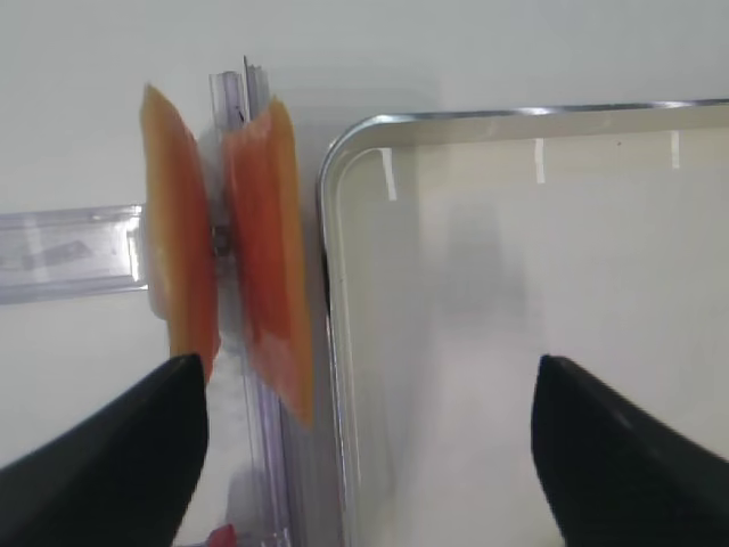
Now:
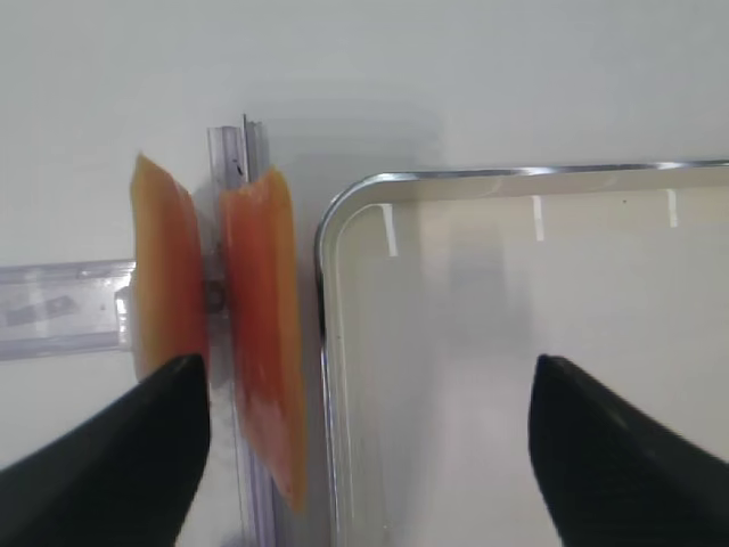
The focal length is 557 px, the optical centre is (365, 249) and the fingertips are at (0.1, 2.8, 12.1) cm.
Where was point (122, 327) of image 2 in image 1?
[135, 269]
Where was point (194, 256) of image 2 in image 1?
[200, 200]
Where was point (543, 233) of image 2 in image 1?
[544, 175]
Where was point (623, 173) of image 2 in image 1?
[617, 113]
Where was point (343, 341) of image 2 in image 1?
[345, 284]
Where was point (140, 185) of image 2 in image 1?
[149, 116]
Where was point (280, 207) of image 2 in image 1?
[283, 138]
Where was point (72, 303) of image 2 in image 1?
[84, 248]
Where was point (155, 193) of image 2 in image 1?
[164, 123]
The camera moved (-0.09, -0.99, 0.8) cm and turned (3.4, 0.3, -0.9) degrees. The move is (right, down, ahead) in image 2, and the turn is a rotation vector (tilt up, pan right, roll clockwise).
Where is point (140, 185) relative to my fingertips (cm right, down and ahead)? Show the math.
Same point in image 1: (149, 116)
Lens distortion: small
With the camera's turn undone = (149, 116) rotated by (-3.4, -0.3, 0.9) degrees = (150, 147)
Parallax in y = 147 - 185 = -38 px
Pixels from centre = 147 - 249 = -102 px
Depth = (focal length × move down - pixels from centre × move ahead) / parallax = (557 × (-0.99) - (-102) × 0.8) / (-38) = (-551.43 - (-81.6)) / (-38) = -469.83 / (-38) = 12.4 cm
Right of the camera = (x - centre x) × depth / focal length = (140 - 365) × 12.4 / 557 = -5.0 cm
Down from the camera = (y - centre y) × depth / focal length = (185 - 249) × 12.4 / 557 = -1.4 cm
Offset = (right, down, depth) - fingertips = (-5.0, -1.4, 12.4) - (0.1, 2.8, 12.1) = (-5.1, -4.2, 0.3) cm
Is that point where the fingertips would close? no
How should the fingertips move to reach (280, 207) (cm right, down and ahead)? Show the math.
Same point in image 1: (283, 138)
Lens distortion: small
With the camera's turn undone = (283, 138) rotated by (-3.4, -0.3, 0.9) degrees = (282, 171)
Parallax in y = 171 - 207 = -36 px
Pixels from centre = 171 - 249 = -78 px
Depth = (focal length × move down - pixels from centre × move ahead) / parallax = (557 × (-0.99) - (-78) × 0.8) / (-36) = (-551.43 - (-62.4)) / (-36) = -489.03 / (-36) = 13.6 cm
Right of the camera = (x - centre x) × depth / focal length = (280 - 365) × 13.6 / 557 = -2.1 cm
Down from the camera = (y - centre y) × depth / focal length = (207 - 249) × 13.6 / 557 = -1.0 cm
Offset = (right, down, depth) - fingertips = (-2.1, -1.0, 13.6) - (0.1, 2.8, 12.1) = (-2.2, -3.8, 1.5) cm
Is that point where the fingertips would close? no
